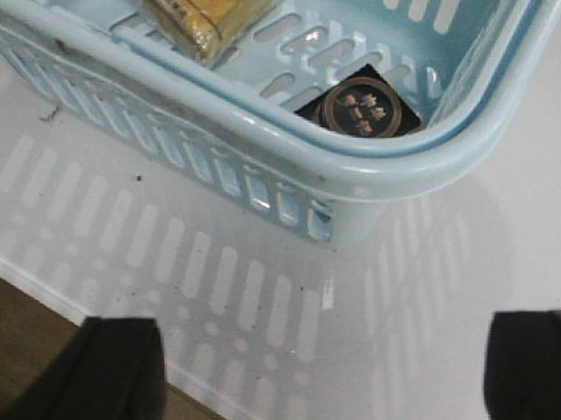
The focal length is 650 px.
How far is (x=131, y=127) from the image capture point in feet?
1.244

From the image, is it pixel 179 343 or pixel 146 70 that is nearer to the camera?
pixel 146 70

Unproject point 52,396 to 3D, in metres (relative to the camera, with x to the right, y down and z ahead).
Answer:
(-0.030, 0.025, 0.089)

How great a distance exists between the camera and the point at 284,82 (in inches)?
17.39

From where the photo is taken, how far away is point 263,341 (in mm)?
387

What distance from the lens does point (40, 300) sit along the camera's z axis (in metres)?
0.395

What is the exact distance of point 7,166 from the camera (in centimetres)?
42.5

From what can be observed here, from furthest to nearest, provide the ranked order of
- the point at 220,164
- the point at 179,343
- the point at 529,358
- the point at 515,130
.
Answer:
1. the point at 515,130
2. the point at 179,343
3. the point at 220,164
4. the point at 529,358

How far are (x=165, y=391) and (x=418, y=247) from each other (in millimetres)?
315

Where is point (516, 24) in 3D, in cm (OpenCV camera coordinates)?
(9.0, -7.1, 24.4)

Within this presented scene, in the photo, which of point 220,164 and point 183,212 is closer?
point 220,164

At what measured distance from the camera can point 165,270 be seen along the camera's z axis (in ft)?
1.315

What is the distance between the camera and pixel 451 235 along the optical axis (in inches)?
16.17

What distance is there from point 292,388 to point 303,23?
0.250 m

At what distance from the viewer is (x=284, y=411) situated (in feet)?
1.224

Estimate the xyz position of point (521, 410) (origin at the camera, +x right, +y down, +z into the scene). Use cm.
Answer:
(3.5, 2.9, 9.5)

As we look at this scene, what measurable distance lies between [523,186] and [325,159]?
9.76 inches

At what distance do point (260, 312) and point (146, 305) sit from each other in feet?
0.221

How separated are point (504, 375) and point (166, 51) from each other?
178mm

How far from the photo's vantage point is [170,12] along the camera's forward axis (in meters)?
0.411

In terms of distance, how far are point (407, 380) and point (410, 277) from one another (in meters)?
0.061

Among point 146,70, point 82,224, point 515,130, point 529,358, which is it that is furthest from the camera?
point 515,130
